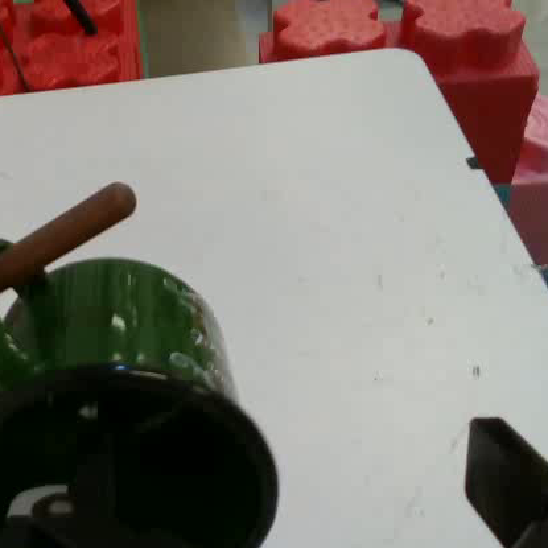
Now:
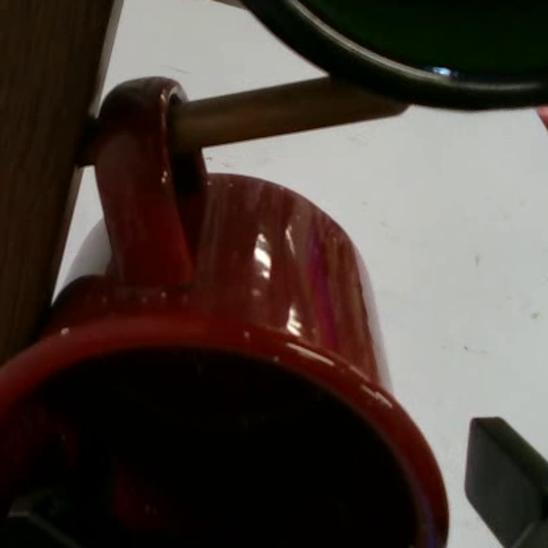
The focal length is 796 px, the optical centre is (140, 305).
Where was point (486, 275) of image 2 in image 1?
[389, 295]
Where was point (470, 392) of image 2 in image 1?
[381, 422]
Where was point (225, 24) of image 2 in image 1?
[141, 105]
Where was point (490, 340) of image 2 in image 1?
[395, 363]
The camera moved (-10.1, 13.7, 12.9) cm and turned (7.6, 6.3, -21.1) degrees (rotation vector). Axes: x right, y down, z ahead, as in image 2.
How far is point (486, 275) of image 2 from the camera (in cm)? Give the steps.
Match in image 1: (389, 295)
Lens distortion: small
Corrected for the turn = (389, 295) rotated by (-7.6, -6.3, 21.1) degrees = (268, 471)
Shift in x = 268 - 486 = -218 px
Pixels from centre = 268 - 140 = 128 px
Depth = (focal length × move right - pixels from centre × move ahead) / shift = (796 × (-10.1) - 128 × 12.9) / (-218) = (-8039.6 - 1651.2) / (-218) = -9690.8 / (-218) = 44.5 cm
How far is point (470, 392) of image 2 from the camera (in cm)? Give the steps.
Match in image 1: (381, 422)
Lens distortion: small
Corrected for the turn = (381, 422) rotated by (-7.6, -6.3, 21.1) degrees = (219, 591)
Shift in x = 219 - 470 = -251 px
Pixels from centre = 219 - 140 = 79 px
Depth = (focal length × move right - pixels from centre × move ahead) / shift = (796 × (-10.1) - 79 × 12.9) / (-251) = (-8039.6 - 1019.1) / (-251) = -9058.7 / (-251) = 36.1 cm
